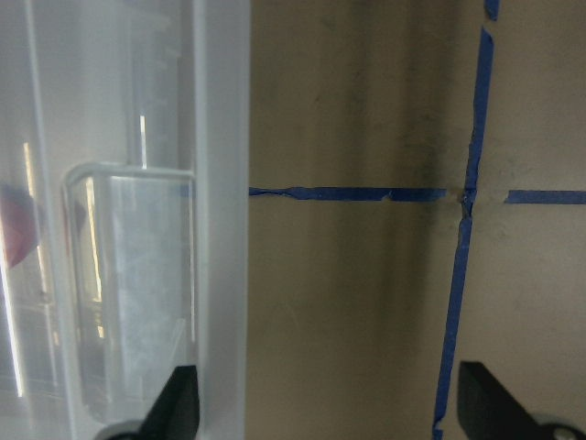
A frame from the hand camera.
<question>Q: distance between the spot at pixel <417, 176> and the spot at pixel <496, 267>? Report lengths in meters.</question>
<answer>0.097 meters</answer>
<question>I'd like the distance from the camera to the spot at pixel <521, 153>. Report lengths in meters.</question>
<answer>0.304 meters</answer>
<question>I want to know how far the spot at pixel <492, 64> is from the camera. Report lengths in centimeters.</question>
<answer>28.9 centimeters</answer>
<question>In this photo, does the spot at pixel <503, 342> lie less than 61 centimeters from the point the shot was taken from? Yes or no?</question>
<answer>yes</answer>
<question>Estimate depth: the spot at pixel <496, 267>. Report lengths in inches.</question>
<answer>12.8 inches</answer>
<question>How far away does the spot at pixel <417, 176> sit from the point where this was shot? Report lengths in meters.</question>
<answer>0.308 meters</answer>
